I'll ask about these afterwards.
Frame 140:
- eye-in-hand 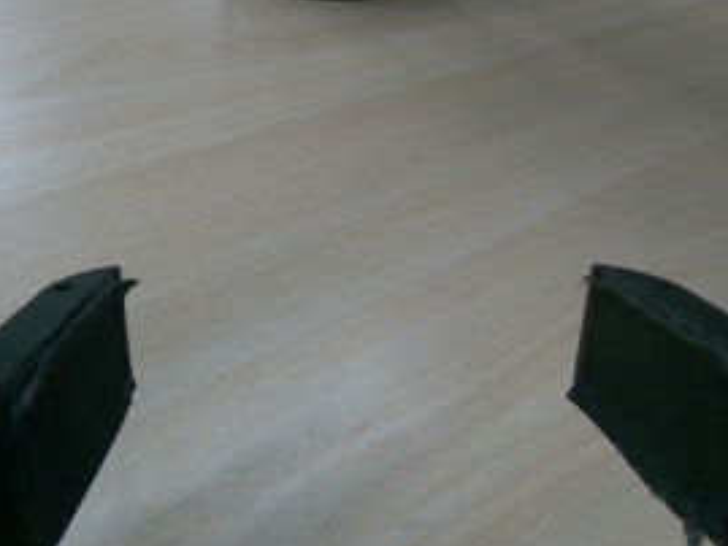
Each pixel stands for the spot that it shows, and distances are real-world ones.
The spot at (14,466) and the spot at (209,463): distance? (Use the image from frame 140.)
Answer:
7cm
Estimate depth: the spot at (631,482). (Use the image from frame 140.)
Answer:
15cm
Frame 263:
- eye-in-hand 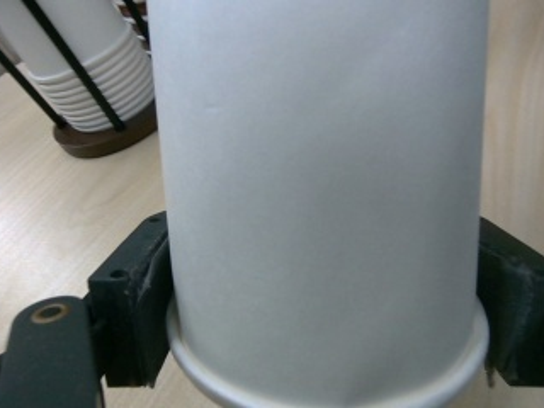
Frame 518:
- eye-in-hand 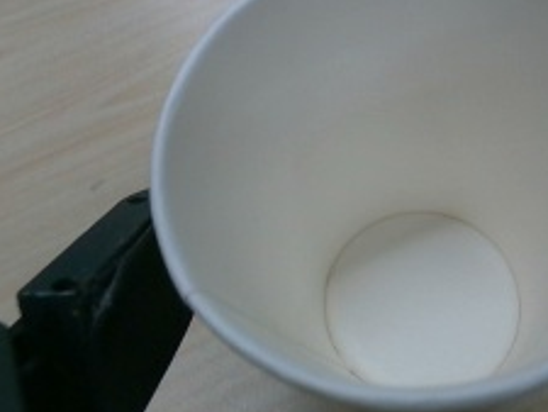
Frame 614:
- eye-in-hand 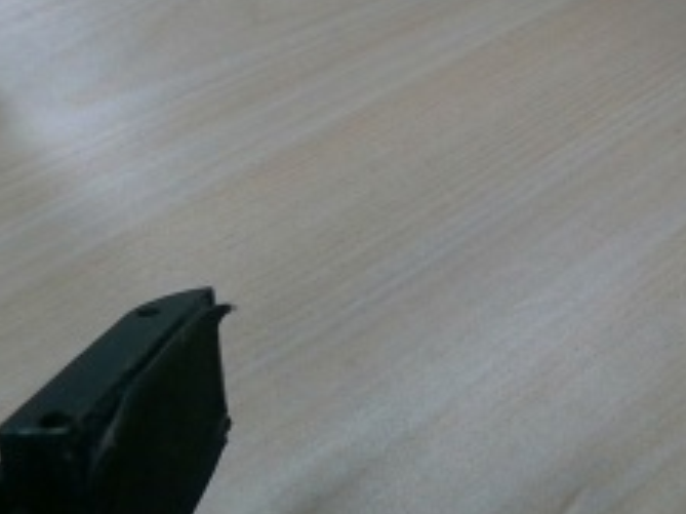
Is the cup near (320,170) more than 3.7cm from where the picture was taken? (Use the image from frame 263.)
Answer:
yes
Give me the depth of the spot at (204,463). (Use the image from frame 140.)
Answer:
13cm
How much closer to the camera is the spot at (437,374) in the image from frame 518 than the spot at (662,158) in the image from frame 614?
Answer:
3cm
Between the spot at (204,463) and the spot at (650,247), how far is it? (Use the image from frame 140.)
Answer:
16cm
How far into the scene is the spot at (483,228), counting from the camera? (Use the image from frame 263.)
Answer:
8cm
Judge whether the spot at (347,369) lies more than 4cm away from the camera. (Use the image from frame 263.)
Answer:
yes
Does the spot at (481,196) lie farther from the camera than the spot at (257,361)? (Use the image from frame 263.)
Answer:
yes
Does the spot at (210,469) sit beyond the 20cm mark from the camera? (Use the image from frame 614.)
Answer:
no
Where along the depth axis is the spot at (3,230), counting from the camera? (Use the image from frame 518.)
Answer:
20cm
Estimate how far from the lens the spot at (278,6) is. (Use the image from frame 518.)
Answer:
9cm
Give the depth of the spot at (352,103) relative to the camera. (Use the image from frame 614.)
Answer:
18cm
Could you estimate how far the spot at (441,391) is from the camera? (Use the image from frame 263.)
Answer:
6cm
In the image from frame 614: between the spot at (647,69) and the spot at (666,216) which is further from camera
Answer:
the spot at (647,69)
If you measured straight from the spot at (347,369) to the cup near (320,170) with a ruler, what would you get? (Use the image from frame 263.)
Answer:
3cm
